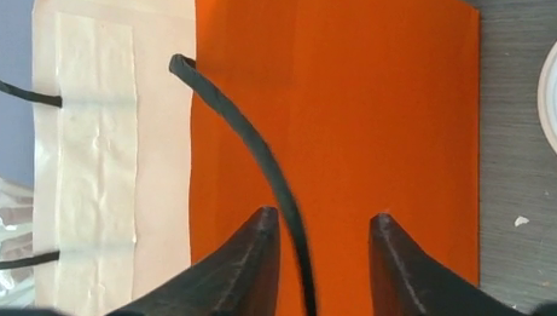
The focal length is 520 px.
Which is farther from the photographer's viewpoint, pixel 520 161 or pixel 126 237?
pixel 520 161

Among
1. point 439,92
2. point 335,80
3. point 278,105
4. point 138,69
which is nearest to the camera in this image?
point 278,105

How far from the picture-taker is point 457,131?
1.113ft

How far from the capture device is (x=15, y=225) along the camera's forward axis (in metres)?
0.403

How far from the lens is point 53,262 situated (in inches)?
10.06

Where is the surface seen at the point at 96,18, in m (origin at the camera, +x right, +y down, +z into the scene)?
(-0.083, -0.064, 0.249)

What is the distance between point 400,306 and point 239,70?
11.1 cm

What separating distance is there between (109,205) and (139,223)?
1.7cm

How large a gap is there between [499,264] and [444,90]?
0.144 m

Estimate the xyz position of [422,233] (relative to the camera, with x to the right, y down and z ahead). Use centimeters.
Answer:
(8.5, 4.4, 29.9)

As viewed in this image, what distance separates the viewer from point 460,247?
1.143ft

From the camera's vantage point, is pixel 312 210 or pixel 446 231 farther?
pixel 446 231

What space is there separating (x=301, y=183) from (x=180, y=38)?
10.2 cm

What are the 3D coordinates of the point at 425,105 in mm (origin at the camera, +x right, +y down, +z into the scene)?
(87, -30, 299)

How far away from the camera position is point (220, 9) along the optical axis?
17.5 centimetres

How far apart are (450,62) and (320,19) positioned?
0.143 meters

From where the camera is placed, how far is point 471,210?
364 millimetres

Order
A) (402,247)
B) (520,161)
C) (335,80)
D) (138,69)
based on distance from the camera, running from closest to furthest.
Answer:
1. (402,247)
2. (335,80)
3. (138,69)
4. (520,161)

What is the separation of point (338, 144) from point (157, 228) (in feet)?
0.346

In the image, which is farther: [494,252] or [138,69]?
[494,252]

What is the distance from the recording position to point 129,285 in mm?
267

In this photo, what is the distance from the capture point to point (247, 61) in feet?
0.609

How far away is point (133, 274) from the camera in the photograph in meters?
0.267
